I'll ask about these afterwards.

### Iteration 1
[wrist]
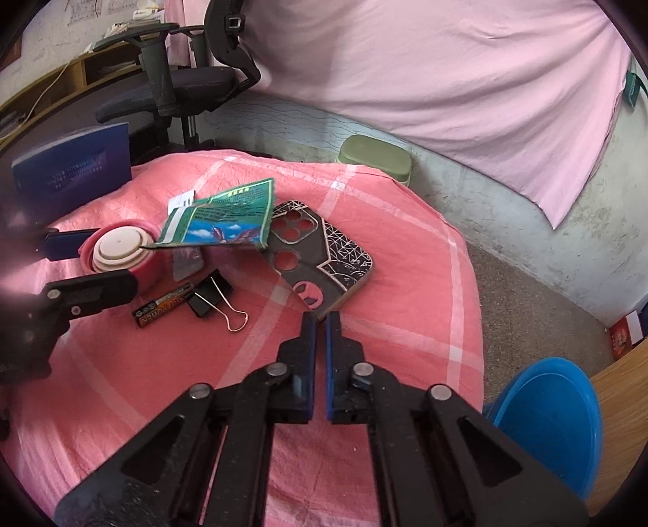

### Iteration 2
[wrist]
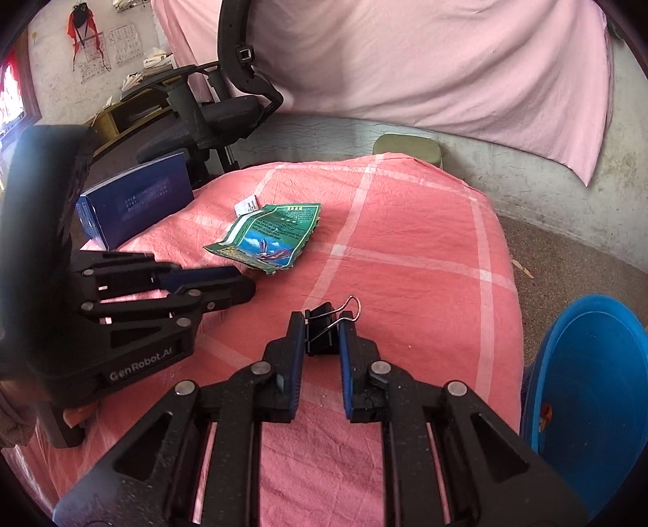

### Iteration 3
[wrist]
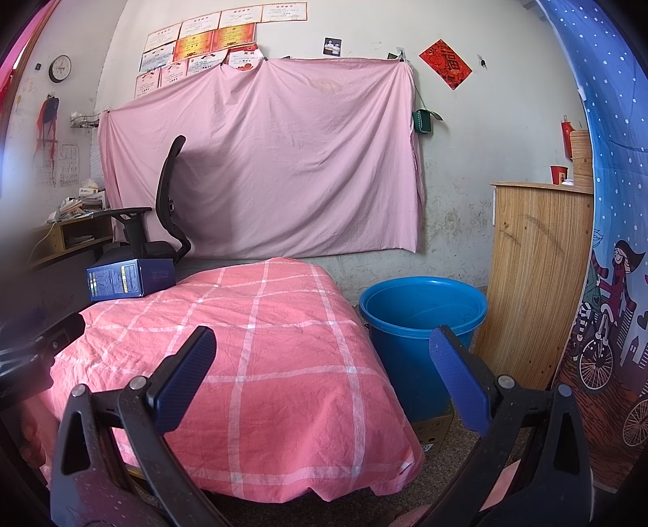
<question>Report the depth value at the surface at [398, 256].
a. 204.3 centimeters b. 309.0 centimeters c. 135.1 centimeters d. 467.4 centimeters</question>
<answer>c</answer>
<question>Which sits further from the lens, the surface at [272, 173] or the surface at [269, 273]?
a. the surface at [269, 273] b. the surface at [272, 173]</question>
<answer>b</answer>
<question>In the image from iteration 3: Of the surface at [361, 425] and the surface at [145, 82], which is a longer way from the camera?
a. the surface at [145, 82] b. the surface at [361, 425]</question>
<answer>a</answer>
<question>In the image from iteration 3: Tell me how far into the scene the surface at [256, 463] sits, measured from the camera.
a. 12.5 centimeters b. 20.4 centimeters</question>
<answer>a</answer>
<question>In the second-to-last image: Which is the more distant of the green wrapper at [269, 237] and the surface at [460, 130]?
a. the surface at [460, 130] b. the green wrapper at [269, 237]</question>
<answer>a</answer>
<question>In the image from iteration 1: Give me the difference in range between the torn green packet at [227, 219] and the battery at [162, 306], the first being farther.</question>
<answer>2.7 centimeters.</answer>
